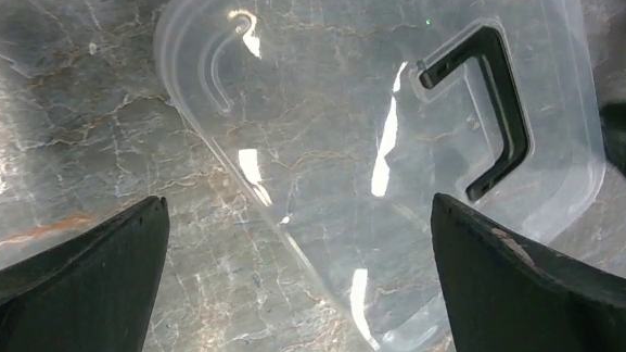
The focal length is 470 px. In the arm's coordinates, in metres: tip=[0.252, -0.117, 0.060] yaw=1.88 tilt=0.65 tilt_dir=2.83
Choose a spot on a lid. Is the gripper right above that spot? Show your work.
Lid: pixel (374, 59)
Going straight down, the gripper lands at: (248, 152)
Gap right in the picture ≈ 0.058 m
Gap up in the picture ≈ 0.034 m
Picture right, in the arm's axes = (cos(yaw), sin(yaw)) = (cos(1.88), sin(1.88)) = (-0.304, 0.953)
Picture up, in the arm's axes = (-sin(yaw), cos(yaw)) = (-0.953, -0.304)
Move = gap right * picture right + gap up * picture up = 0.058 * (-0.304, 0.953) + 0.034 * (-0.953, -0.304) = (-0.050, 0.045) m
Target = tip + move = (0.252, -0.117) + (-0.050, 0.045) = (0.202, -0.072) m
Length of the move = sqrt((-0.050)^2 + 0.045^2) = 0.067 m
Lined up (within 0.02 m)? 0.067 >= 0.02, so no
